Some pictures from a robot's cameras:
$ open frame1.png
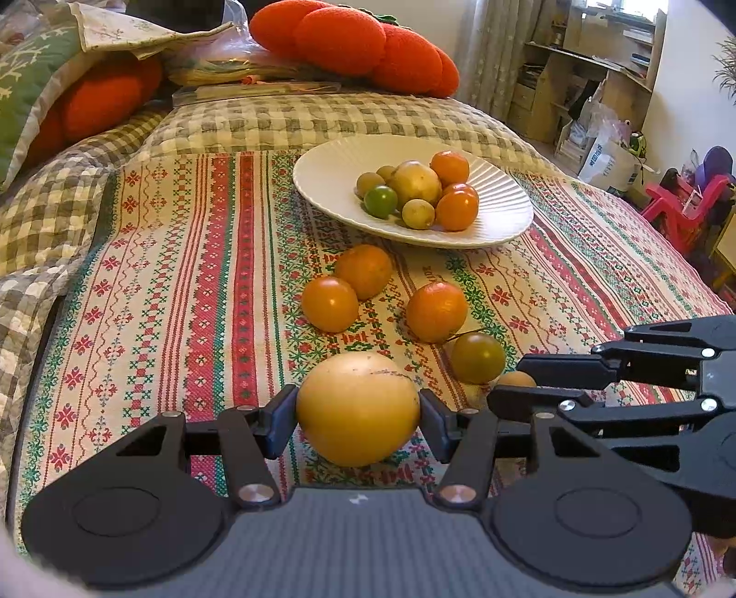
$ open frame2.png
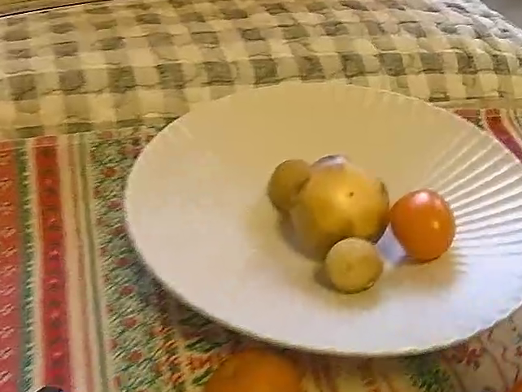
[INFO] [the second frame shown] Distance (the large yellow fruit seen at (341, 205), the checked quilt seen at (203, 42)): 16.8 centimetres
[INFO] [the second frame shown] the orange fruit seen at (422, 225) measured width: 3.1 centimetres
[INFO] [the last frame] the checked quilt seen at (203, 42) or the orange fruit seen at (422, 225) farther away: The checked quilt
